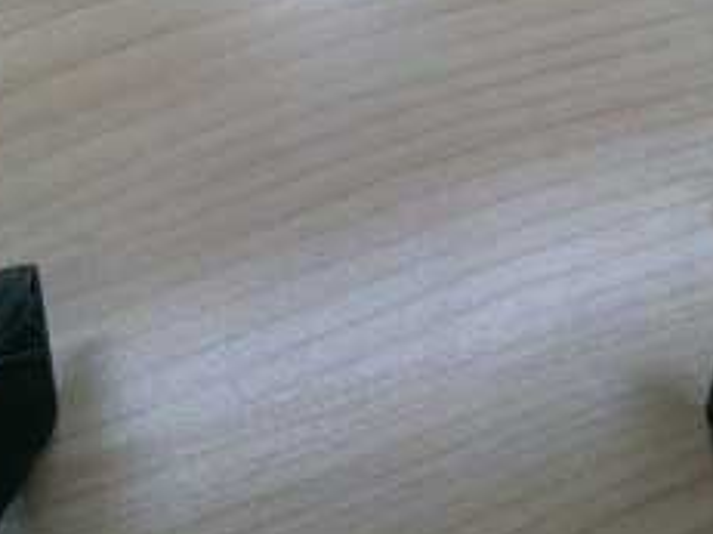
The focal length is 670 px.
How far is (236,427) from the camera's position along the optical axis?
9.4cm

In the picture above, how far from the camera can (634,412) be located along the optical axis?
0.098 metres

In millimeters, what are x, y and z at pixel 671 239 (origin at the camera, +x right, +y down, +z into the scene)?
(50, -4, 110)

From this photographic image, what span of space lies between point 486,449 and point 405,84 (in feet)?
0.211

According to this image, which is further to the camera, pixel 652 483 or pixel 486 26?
pixel 486 26

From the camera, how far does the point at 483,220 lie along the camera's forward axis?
110mm

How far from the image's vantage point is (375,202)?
11.0 centimetres

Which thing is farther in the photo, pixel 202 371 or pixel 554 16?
pixel 554 16

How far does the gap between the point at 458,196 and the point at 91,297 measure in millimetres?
61

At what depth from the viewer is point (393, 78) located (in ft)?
0.398

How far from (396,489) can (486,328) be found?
27 millimetres

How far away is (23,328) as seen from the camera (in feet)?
0.251

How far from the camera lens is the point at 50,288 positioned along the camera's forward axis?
0.331 ft

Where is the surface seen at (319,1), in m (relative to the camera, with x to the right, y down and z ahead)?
(-0.007, -0.051, 0.129)

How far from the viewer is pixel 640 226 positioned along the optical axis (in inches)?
4.37

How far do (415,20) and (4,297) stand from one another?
8.9 centimetres
